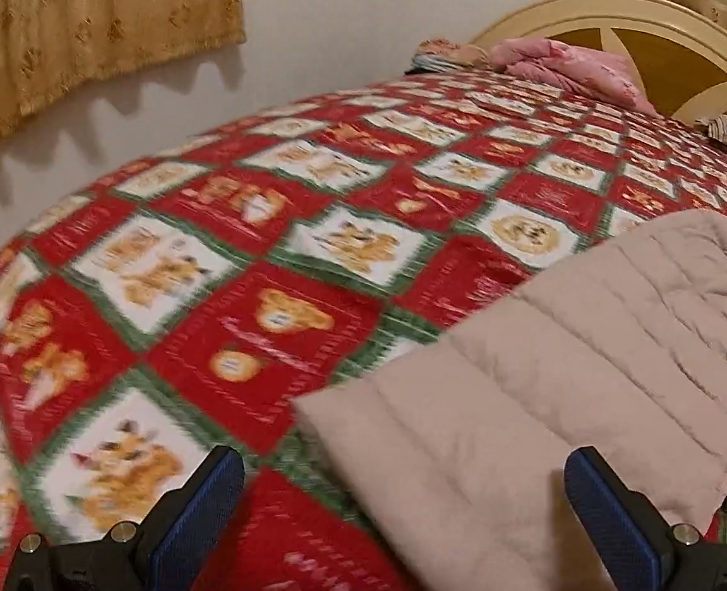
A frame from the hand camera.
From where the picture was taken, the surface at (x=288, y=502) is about 4.6 inches away.
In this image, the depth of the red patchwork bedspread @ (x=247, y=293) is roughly 8.1 inches.
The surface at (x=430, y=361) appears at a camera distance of 6.0 inches.
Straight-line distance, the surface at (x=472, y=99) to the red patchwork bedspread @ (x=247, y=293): 25.6 inches.
